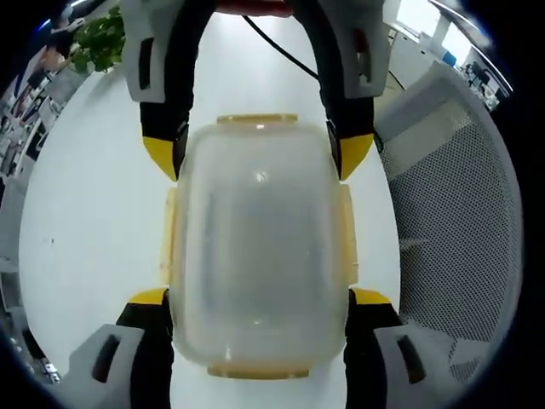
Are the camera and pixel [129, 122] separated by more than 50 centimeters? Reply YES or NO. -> NO
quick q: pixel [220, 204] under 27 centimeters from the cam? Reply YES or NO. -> YES
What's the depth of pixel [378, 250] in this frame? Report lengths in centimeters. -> about 16.6 centimeters
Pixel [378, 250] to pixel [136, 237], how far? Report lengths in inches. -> about 10.9 inches
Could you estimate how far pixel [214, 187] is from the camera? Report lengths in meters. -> about 0.152 meters
